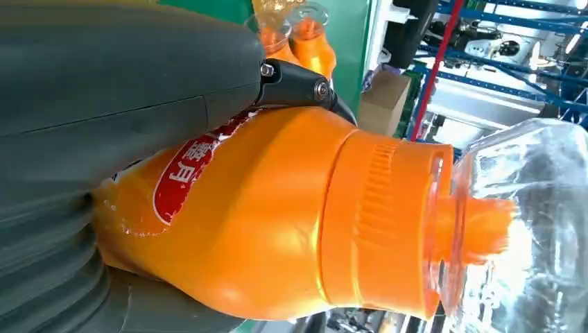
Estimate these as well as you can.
point 396,102 z-depth	40.5 inches
distance camera to point 381,34	36.8 inches
point 392,78 camera depth	42.3 inches
Euclidean point 396,102–point 381,34	9.0 inches
